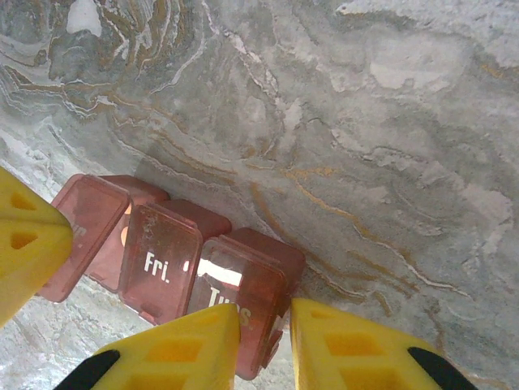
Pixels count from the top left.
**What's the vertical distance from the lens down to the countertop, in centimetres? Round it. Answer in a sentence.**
The lens's height over the countertop is 10 centimetres.

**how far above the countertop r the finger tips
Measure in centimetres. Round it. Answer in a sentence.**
The fingertips are 2 centimetres off the countertop.

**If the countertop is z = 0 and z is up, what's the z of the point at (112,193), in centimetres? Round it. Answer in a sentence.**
Relative to the countertop, the height of the point at (112,193) is 2 centimetres.

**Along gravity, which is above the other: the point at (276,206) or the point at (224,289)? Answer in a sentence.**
The one that's higher is the point at (224,289).

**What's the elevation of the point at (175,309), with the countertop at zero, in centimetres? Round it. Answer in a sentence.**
Relative to the countertop, the height of the point at (175,309) is 2 centimetres.

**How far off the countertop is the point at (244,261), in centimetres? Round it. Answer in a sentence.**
Relative to the countertop, the height of the point at (244,261) is 2 centimetres.

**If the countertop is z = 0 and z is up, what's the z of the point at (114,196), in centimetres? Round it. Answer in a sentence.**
Relative to the countertop, the height of the point at (114,196) is 2 centimetres.

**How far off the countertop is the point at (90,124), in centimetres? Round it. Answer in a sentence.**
Measured up from the countertop, the point at (90,124) is at 0 centimetres.

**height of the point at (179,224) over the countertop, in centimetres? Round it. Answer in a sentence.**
Relative to the countertop, the height of the point at (179,224) is 2 centimetres.

